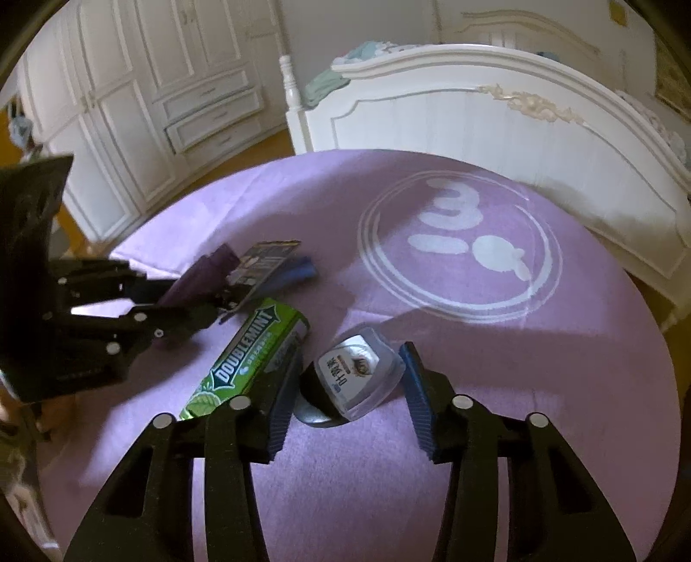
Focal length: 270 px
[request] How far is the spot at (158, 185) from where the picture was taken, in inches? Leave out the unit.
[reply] 58.4
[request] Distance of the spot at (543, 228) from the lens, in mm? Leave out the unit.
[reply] 164
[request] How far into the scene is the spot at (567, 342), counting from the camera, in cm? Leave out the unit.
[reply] 11.2
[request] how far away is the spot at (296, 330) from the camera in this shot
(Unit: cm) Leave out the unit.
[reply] 13.0
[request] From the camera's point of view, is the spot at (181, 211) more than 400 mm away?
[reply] no
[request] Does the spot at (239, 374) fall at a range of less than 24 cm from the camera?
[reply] yes
